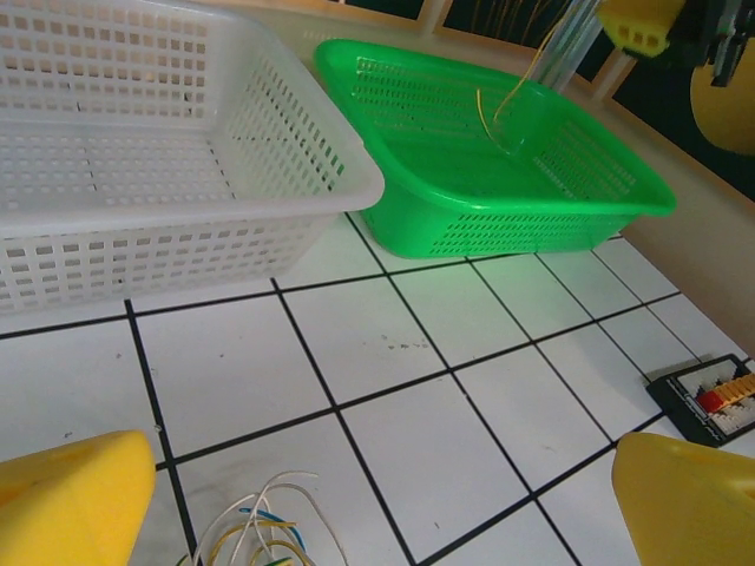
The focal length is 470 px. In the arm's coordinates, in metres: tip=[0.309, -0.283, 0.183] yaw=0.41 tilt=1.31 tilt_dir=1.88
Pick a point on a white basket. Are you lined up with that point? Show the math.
White basket: at (177, 153)
Going straight down, the gripper lands: below the picture
Offset right in the picture ~ -0.130 m
Offset up in the picture ~ 0.329 m
Picture right, in the arm's axes = (cos(yaw), sin(yaw)) = (cos(0.41), sin(0.41)) = (0.917, 0.399)
Picture up, in the arm's axes = (-sin(yaw), cos(yaw)) = (-0.399, 0.917)
Move = offset right * picture right + offset up * picture up = -0.130 * (0.917, 0.399) + 0.329 * (-0.399, 0.917) = (-0.250, 0.250) m
New position = tip + move = (0.309, -0.283) + (-0.250, 0.250) = (0.059, -0.033) m
Length of the move = sqrt((-0.250)**2 + 0.250**2) = 0.354 m
Lined up (within 0.02 m)? 0.354 >= 0.02, so no
